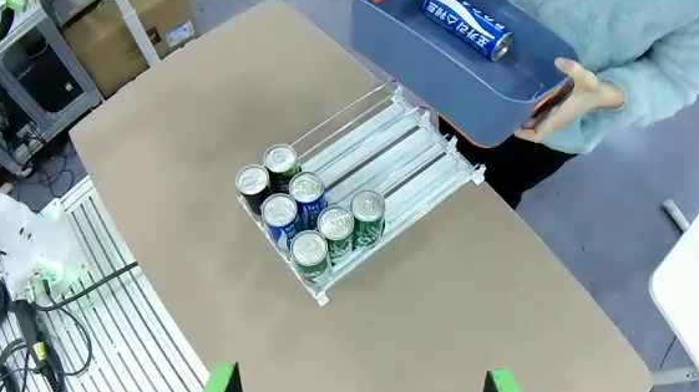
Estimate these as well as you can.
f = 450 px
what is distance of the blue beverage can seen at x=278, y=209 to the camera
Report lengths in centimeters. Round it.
63 centimeters
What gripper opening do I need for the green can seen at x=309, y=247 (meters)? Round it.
0.05 meters
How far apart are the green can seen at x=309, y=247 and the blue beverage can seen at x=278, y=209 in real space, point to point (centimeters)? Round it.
7 centimeters
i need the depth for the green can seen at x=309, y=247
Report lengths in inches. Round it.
24 inches
